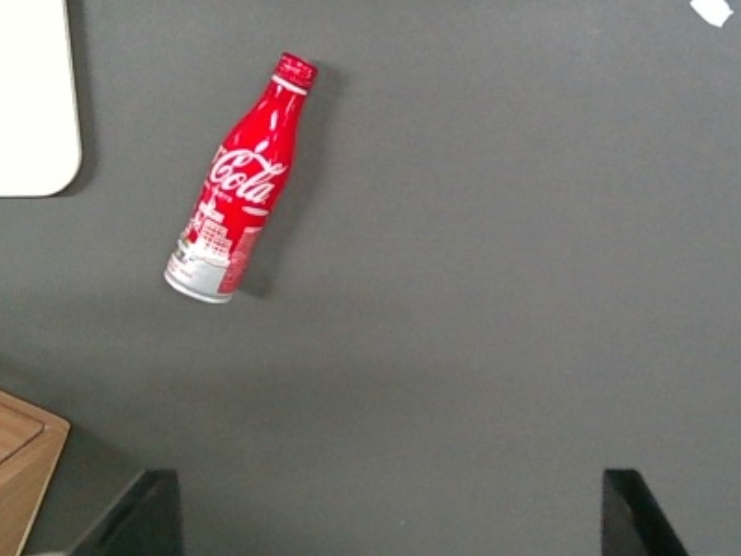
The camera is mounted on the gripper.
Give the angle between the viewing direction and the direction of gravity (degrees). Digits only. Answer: 15
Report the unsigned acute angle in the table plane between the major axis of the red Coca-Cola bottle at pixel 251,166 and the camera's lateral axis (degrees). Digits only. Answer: 64
